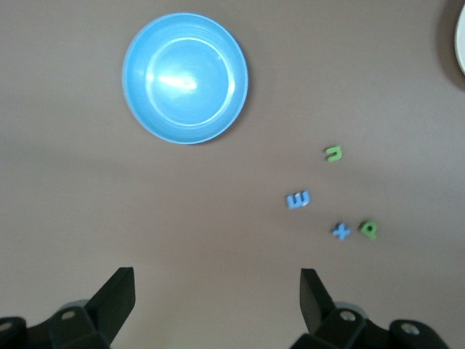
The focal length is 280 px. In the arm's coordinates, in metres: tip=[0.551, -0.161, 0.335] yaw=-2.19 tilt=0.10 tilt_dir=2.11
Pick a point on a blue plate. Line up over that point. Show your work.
Blue plate: at (186, 78)
Going straight down, the gripper lands at: (236, 179)
Offset right in the picture ~ -0.078 m
Offset up in the picture ~ 0.172 m
Picture right, in the arm's axes = (cos(yaw), sin(yaw)) = (cos(-2.19), sin(-2.19)) = (-0.580, -0.814)
Picture up, in the arm's axes = (-sin(yaw), cos(yaw)) = (0.814, -0.580)
Move = offset right * picture right + offset up * picture up = -0.078 * (-0.580, -0.814) + 0.172 * (0.814, -0.580) = (0.185, -0.036) m
Goal = tip + move = (0.551, -0.161) + (0.185, -0.036) = (0.736, -0.197) m
Length of the move = sqrt(0.185**2 + (-0.036)**2) = 0.188 m
Lined up before moving (within 0.02 m)? 0.188 >= 0.02, so no
